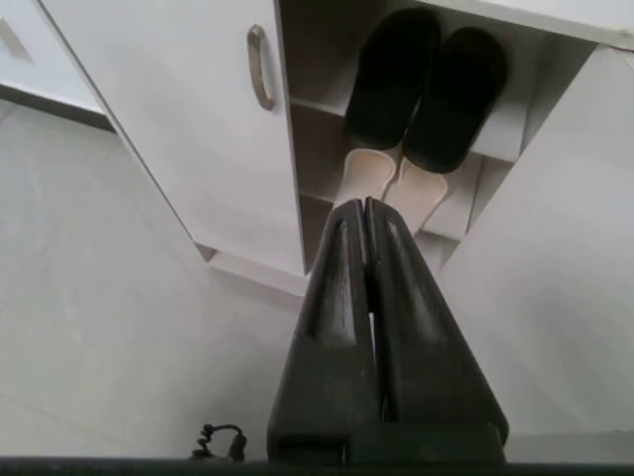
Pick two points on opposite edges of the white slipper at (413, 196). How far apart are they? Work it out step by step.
Real span ≈ 8.9 cm
Opposite edges: (391, 186), (435, 207)
Span in the image = √((435 − 391)² + (207 − 186)²) = 49 px
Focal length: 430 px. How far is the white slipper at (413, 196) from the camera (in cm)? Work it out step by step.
Distance = focal length × real span / span in the image = 430 × 8.9 / 49 = 78.1 cm
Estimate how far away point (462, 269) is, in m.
0.687
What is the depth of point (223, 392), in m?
1.067
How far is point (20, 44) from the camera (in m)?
1.116
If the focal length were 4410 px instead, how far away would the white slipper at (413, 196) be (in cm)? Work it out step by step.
Distance = focal length × real span / span in the image = 4410 × 8.9 / 49 = 801.0 cm
